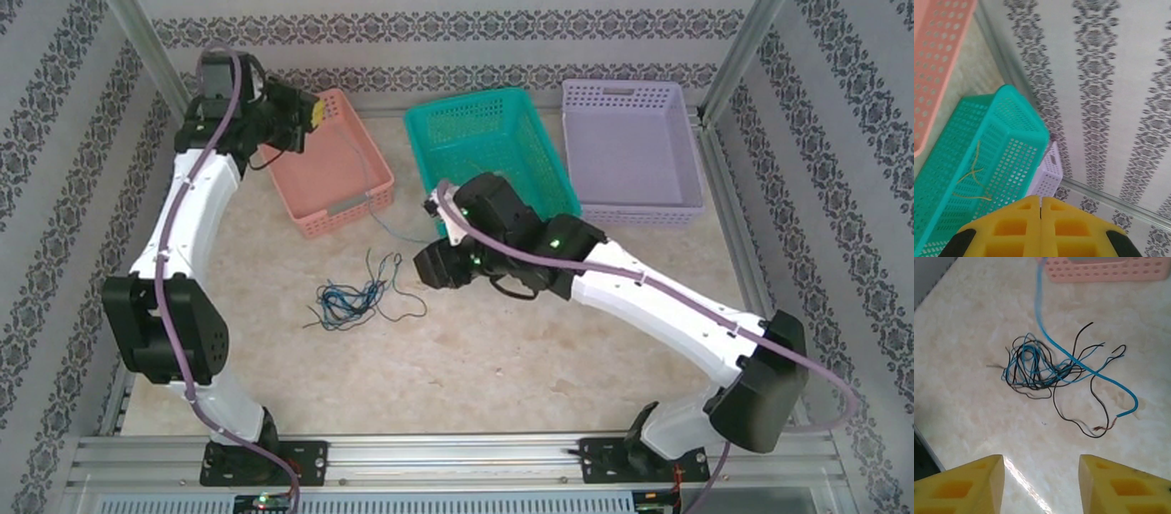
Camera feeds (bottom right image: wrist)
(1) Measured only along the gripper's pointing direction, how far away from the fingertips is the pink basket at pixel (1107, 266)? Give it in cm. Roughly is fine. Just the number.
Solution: 30
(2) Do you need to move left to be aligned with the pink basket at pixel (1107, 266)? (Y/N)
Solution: N
